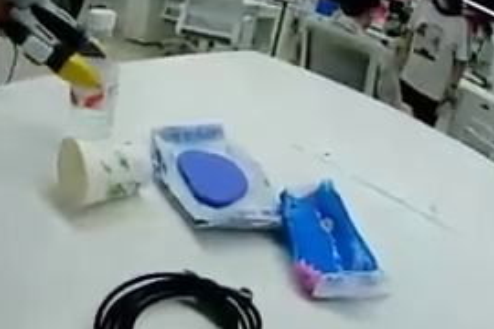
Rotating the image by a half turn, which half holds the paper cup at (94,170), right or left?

Right

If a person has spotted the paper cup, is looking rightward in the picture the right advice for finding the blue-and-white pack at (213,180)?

Yes

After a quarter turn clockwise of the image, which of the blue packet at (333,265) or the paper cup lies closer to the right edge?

The paper cup

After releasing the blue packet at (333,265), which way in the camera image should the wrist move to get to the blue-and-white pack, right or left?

Left

